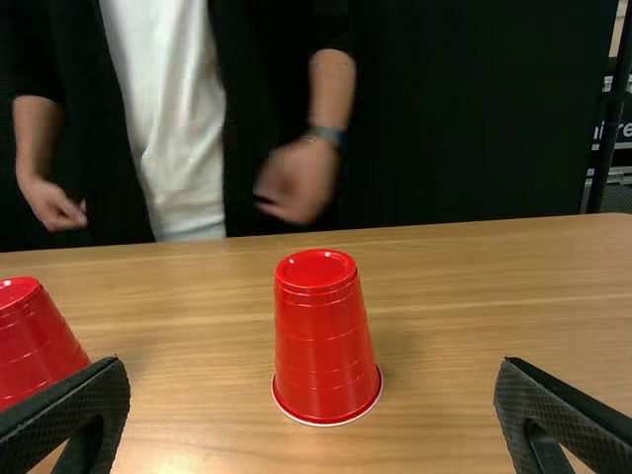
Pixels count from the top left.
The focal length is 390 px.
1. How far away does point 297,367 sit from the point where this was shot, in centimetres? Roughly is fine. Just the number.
29
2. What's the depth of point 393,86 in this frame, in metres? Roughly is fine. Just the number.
0.62
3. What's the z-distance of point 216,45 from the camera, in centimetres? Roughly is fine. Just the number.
57
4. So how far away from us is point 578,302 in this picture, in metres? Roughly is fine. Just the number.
0.40
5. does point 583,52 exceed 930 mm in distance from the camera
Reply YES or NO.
NO.
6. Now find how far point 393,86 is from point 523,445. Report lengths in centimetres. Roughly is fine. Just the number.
62
